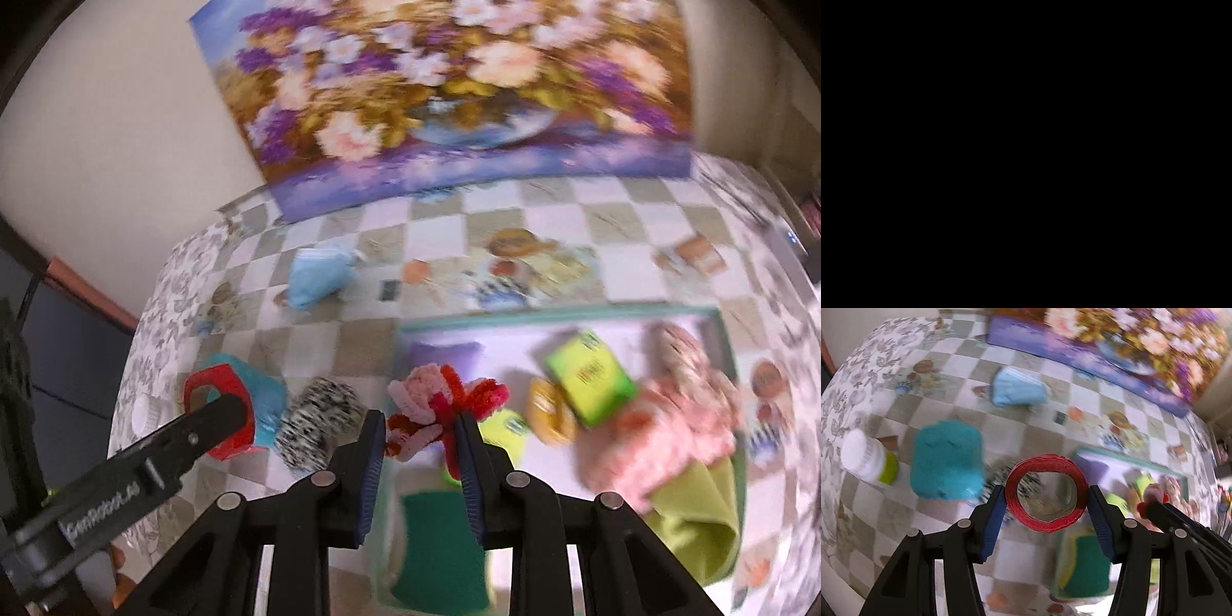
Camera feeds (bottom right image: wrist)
> Which one is closer up, the red tape roll near 1013,494 or the teal plastic toy near 946,458?
the red tape roll
> Let's figure out how wide the red tape roll near 1013,494 is. No need to be exact.
about 5 centimeters
> Estimate the distance between the camera and the flower painting near 1105,315. No need to be exact.
about 28 centimeters
> camera to the blue face mask near 1016,388 distance pls
No need to be exact.
about 29 centimeters
